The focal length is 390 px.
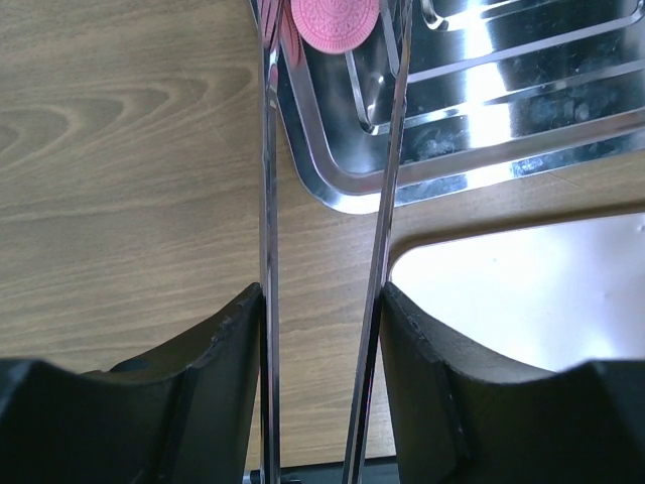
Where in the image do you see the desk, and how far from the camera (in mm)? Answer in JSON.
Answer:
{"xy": [120, 152], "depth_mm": 236}

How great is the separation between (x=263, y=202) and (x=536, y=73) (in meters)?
0.171

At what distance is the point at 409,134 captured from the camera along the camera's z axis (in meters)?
0.227

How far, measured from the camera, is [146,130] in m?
0.231

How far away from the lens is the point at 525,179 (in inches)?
9.26

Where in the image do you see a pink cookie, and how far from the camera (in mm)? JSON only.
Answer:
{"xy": [334, 17], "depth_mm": 200}

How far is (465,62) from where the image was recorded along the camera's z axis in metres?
0.212

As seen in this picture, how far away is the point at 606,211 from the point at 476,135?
97 mm

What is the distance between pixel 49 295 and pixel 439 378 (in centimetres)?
29.6

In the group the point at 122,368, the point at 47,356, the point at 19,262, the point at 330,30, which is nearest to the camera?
the point at 122,368

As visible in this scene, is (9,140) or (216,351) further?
(9,140)

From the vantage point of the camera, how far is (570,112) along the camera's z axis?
220mm

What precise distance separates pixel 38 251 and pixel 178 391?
0.260 m

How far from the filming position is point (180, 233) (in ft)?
0.833

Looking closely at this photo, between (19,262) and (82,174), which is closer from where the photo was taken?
(82,174)

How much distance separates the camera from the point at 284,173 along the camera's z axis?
238 mm

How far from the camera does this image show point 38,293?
274 mm

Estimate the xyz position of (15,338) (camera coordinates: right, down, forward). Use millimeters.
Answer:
(-230, 69, 289)

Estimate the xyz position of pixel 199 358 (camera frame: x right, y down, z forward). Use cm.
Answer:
(-2.6, 2.3, 8.0)
